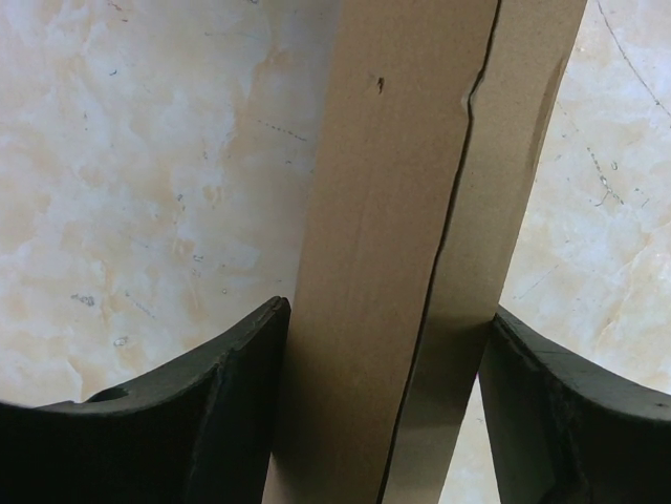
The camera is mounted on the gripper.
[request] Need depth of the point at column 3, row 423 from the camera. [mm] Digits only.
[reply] 45
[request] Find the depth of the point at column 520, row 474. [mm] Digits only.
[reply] 97
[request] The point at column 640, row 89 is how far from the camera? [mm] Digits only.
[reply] 183
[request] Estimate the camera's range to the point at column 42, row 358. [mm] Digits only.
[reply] 231
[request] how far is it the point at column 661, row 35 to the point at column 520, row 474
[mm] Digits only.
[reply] 190
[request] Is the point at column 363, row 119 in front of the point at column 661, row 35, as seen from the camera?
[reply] yes
